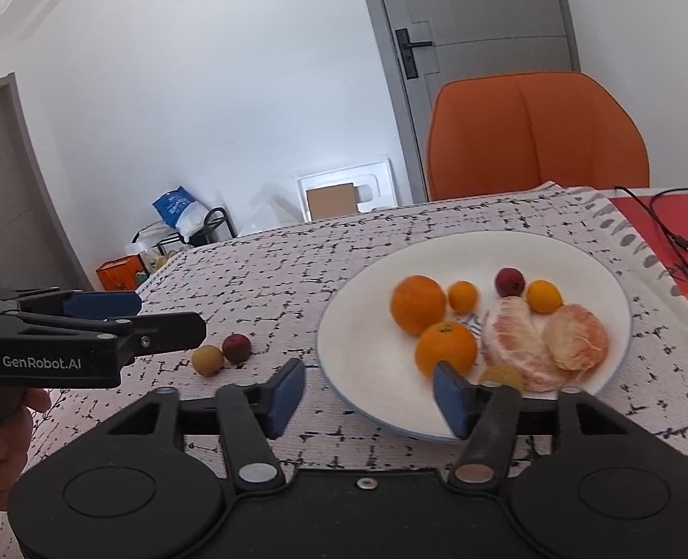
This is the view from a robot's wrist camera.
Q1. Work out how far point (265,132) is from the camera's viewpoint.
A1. 171 cm

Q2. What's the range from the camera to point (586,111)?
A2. 58 cm

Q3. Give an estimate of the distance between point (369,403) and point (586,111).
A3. 74 cm

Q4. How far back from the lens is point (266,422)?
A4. 9 cm

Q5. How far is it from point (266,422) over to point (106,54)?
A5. 248 cm

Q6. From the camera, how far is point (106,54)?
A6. 157 cm

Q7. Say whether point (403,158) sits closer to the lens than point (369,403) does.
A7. no

